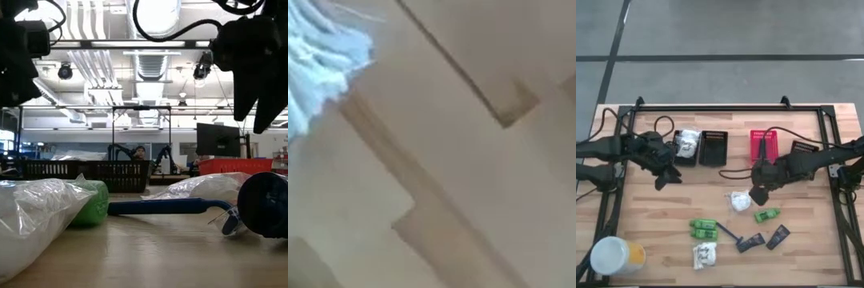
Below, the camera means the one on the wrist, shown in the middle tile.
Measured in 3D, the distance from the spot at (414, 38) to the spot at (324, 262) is 9.4 centimeters.
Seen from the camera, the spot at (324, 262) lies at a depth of 21.0 centimeters.
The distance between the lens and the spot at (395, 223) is 20.8 centimeters.
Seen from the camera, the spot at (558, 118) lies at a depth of 20.1 centimeters.
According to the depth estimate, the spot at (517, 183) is 20.4 centimeters from the camera.
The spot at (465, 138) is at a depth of 20.3 centimeters.
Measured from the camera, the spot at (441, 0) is 19.6 centimeters away.
